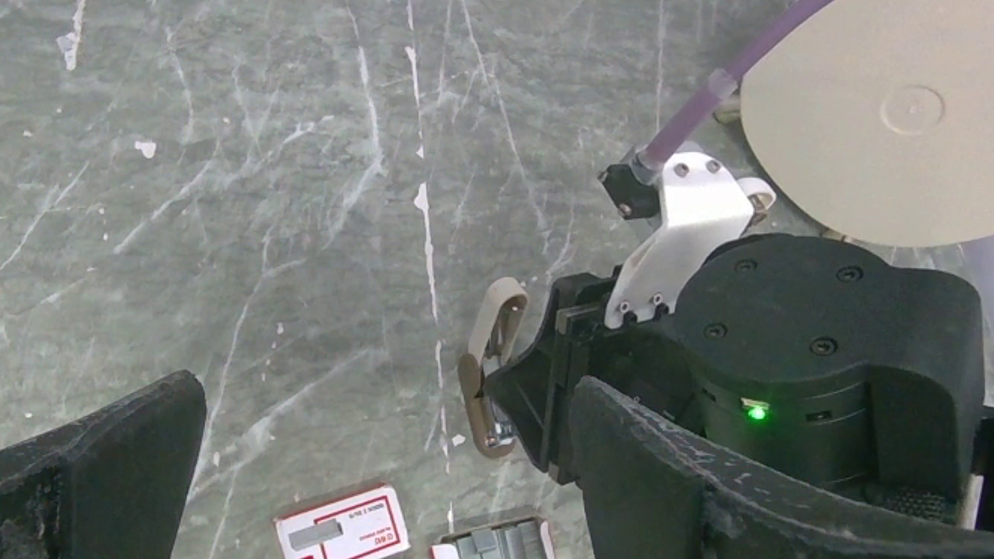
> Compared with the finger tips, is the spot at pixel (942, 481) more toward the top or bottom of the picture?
The spot at pixel (942, 481) is closer to the bottom edge than the finger tips.
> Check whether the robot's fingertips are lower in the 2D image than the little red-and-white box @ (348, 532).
No.
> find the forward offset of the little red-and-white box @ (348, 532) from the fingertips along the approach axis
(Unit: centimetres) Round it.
5 centimeters or so.
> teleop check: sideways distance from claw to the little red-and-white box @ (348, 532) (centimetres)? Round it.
3 centimeters to the left or so.
